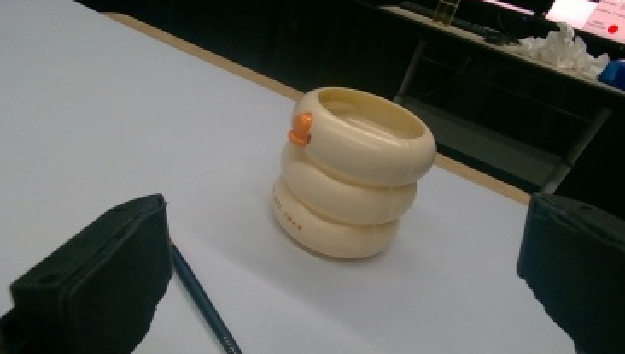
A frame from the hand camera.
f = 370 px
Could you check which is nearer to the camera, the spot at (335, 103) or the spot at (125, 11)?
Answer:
spot at (335, 103)
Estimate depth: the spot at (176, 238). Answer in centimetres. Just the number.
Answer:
24.7
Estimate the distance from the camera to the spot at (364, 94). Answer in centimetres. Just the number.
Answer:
29.4
